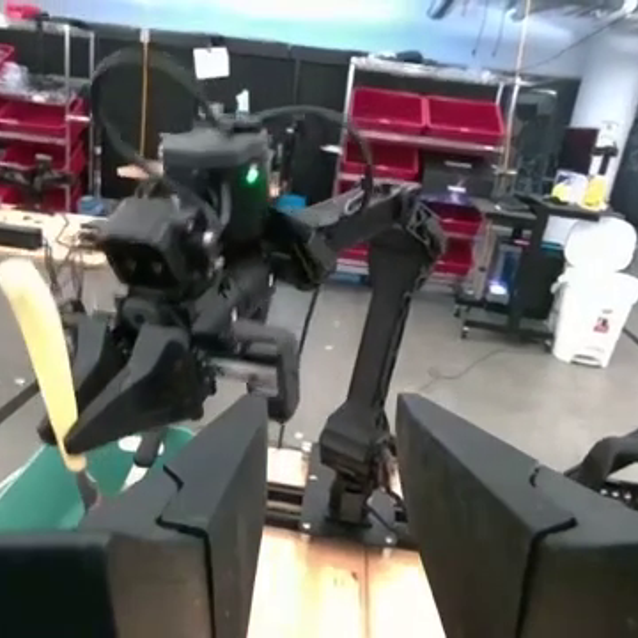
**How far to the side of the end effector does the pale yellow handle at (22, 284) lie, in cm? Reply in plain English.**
The side offset from the fingertips to the pale yellow handle at (22, 284) works out to 12.0cm left.

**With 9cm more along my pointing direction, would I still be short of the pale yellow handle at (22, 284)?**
Yes

